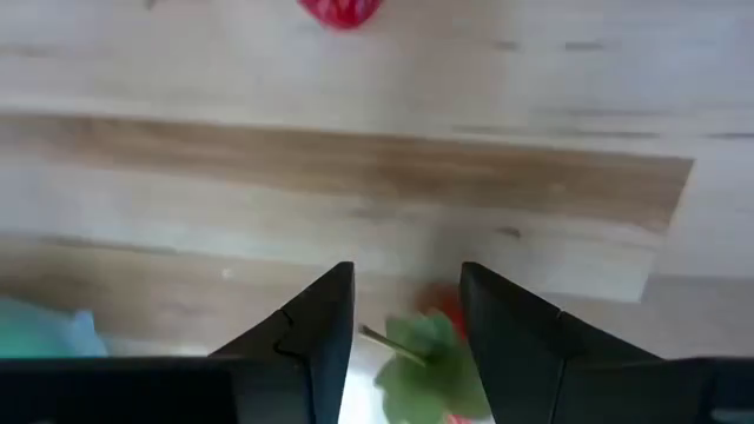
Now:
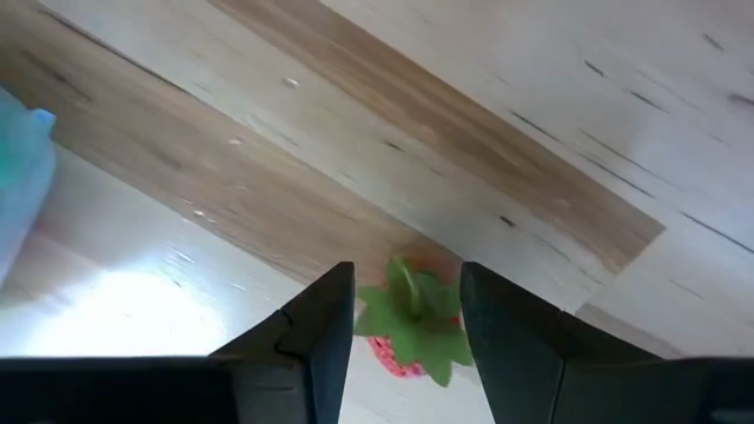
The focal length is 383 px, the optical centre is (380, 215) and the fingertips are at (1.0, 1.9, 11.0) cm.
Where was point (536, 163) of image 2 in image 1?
[507, 163]
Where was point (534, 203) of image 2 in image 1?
[529, 202]
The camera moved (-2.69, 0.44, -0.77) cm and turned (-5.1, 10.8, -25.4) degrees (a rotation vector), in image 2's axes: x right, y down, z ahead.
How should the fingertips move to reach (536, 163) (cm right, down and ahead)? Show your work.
Same point in image 1: (507, 163)
Lens distortion: small
With the camera's turn undone = (507, 163) rotated by (5.1, -10.8, 25.4) degrees = (450, 174)
Disparity in x = 450 - 536 = -86 px
Pixels from centre = 450 - 380 = 70 px
Depth = (focal length × move right - pixels from centre × move ahead) / disparity = (383 × (-2.69) - 70 × (-0.77)) / (-86) = (-1030.27 - (-53.9)) / (-86) = -976.37 / (-86) = 11.4 cm
Right of the camera = (x - centre x) × depth / focal length = (536 - 380) × 11.4 / 383 = 4.6 cm
Down from the camera = (y - centre y) × depth / focal length = (163 - 215) × 11.4 / 383 = -1.5 cm
Offset = (right, down, depth) - fingertips = (4.6, -1.5, 11.4) - (1.0, 1.9, 11.0) = (3.6, -3.4, 0.4) cm
Would the fingertips close on that exact spot? no
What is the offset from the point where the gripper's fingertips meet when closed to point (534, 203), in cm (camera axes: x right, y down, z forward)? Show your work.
Same point in image 1: (529, 202)
Lens distortion: small
With the camera's turn undone = (529, 202) rotated by (5.1, -10.8, 25.4) degrees = (452, 217)
Disparity in x = 452 - 534 = -82 px
Pixels from centre = 452 - 380 = 72 px
Depth = (focal length × move right - pixels from centre × move ahead) / disparity = (383 × (-2.69) - 72 × (-0.77)) / (-82) = (-1030.27 - (-55.44)) / (-82) = -974.83 / (-82) = 11.9 cm
Right of the camera = (x - centre x) × depth / focal length = (534 - 380) × 11.9 / 383 = 4.8 cm
Down from the camera = (y - centre y) × depth / focal length = (203 - 215) × 11.9 / 383 = -0.4 cm
Offset = (right, down, depth) - fingertips = (4.8, -0.4, 11.9) - (1.0, 1.9, 11.0) = (3.8, -2.3, 0.9) cm
Would the fingertips close on that exact spot? no
